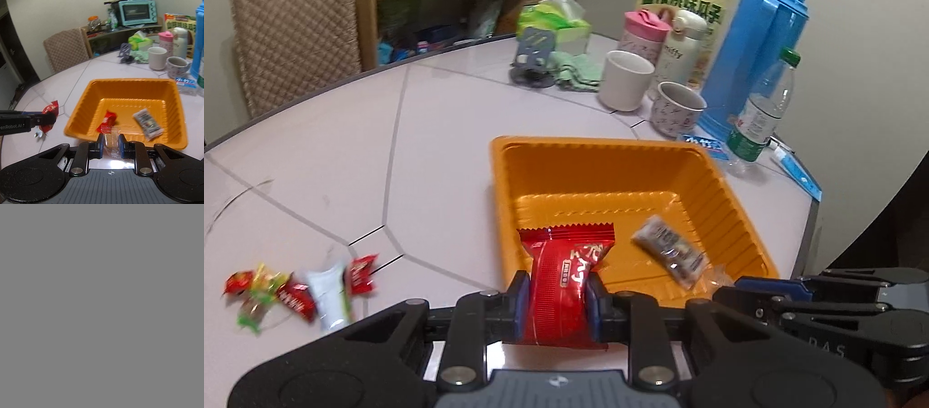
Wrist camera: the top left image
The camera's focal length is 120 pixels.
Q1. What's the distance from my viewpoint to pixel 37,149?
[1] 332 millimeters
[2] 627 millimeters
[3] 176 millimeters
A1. [1] 332 millimeters

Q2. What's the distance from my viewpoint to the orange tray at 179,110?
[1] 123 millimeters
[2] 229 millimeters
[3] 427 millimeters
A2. [2] 229 millimeters

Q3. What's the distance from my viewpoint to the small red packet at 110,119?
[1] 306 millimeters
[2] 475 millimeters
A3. [1] 306 millimeters

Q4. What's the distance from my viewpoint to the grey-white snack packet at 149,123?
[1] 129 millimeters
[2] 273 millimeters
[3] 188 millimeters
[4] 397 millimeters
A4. [2] 273 millimeters

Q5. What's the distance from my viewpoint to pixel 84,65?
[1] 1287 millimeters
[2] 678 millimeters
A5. [2] 678 millimeters

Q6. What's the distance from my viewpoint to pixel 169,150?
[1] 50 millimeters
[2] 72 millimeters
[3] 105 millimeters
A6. [2] 72 millimeters

